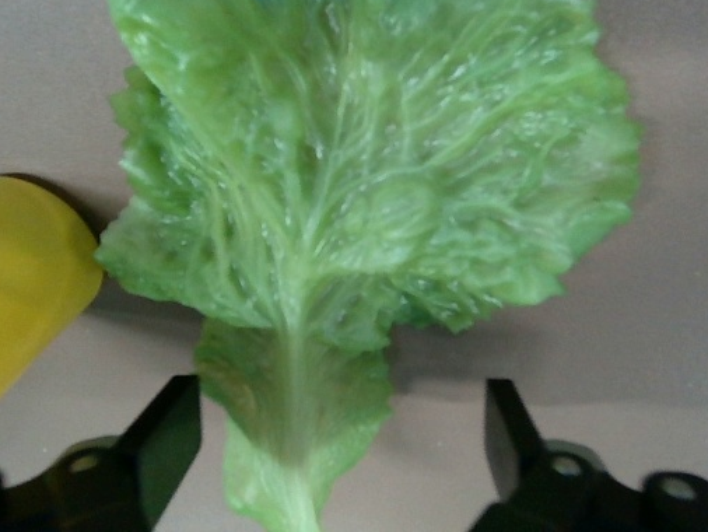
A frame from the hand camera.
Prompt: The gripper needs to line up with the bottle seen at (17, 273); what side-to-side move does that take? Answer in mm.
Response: 78 mm to the left, approximately.

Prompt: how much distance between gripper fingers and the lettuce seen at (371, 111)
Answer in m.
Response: Around 0.095 m, I'd say.

